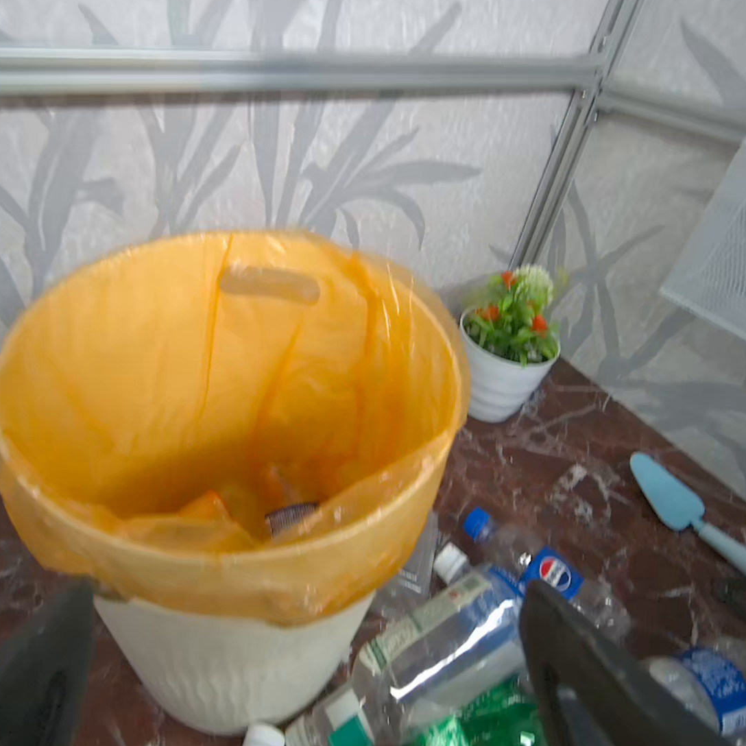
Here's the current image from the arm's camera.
Input: How far must the end effector travel sideways and vertically to aim directly at the bin near (220, 655) in centimetres?
Output: Translate 4.4 cm left and 16.3 cm down.
Input: how much further does the gripper need to advance to be level with the bin near (220, 655)
(Unit: centimetres)
Output: Still 9.1 cm.
